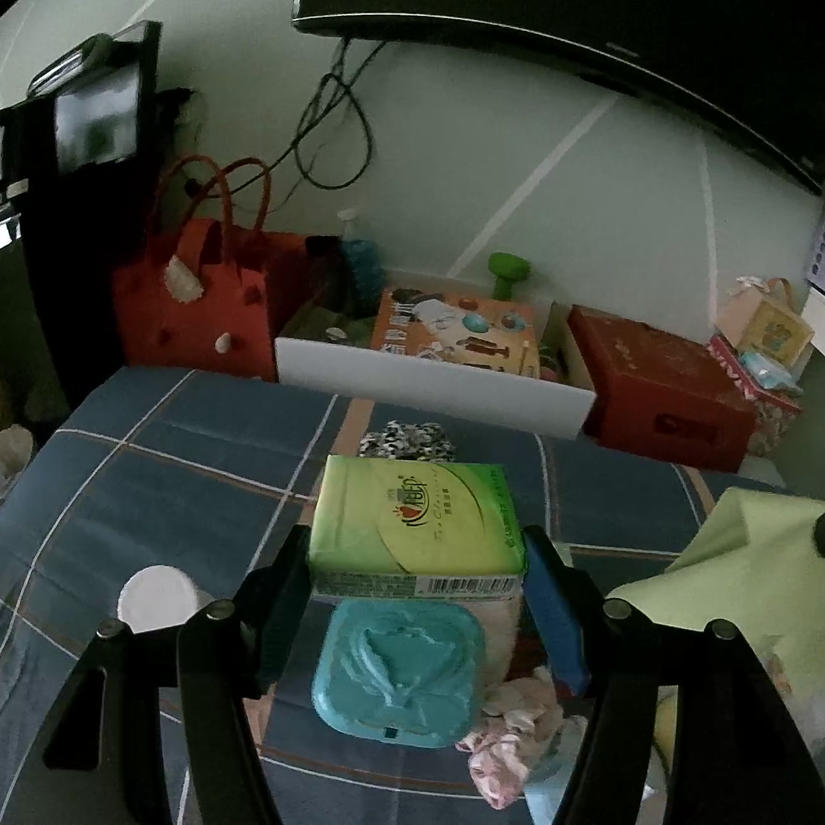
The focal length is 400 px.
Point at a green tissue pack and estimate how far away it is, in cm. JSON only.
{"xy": [396, 527], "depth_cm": 11.2}
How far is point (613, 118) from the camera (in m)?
0.448
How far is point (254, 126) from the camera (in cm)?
50.9
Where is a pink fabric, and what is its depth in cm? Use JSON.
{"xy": [520, 719], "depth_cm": 17.0}
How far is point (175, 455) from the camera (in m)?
0.342
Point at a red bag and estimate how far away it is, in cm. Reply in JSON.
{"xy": [256, 275], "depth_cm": 42.0}
